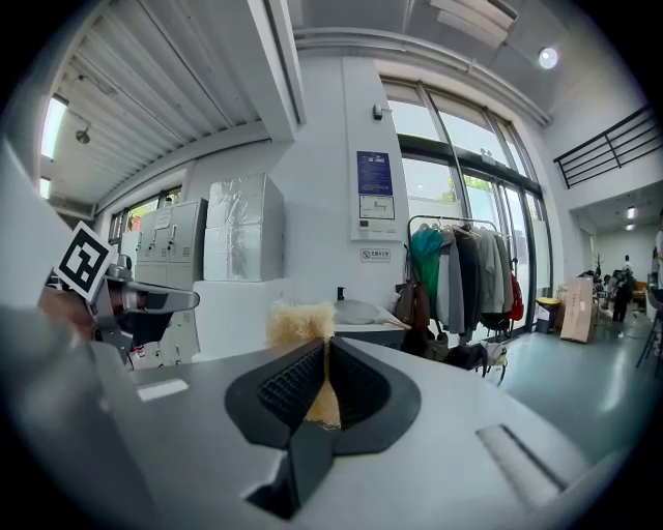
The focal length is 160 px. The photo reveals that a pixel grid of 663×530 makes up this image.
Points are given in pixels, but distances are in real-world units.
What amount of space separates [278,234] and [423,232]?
3.770 feet

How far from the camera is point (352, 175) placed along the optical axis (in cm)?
126.5

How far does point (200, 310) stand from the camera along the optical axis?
2.551 ft

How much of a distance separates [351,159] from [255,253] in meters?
1.17

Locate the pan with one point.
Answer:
(366,312)

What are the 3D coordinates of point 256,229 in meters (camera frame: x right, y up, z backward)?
(-0.424, 0.195, -0.854)

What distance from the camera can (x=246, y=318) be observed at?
767mm

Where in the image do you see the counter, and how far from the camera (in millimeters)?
(363, 332), 775 millimeters

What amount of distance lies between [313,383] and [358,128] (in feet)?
6.26

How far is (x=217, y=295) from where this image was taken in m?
0.78

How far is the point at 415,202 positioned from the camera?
157.2cm

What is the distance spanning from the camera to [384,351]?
0.278 feet

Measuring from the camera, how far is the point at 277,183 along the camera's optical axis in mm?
1306

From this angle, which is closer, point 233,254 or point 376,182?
point 233,254

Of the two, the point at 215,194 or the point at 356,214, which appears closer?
the point at 215,194

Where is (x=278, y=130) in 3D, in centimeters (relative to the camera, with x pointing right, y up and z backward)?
(-48.2, 124.5, -118.2)

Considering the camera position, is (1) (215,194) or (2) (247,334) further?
(1) (215,194)

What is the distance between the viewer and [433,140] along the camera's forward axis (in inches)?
59.27

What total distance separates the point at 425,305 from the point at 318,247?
889 mm
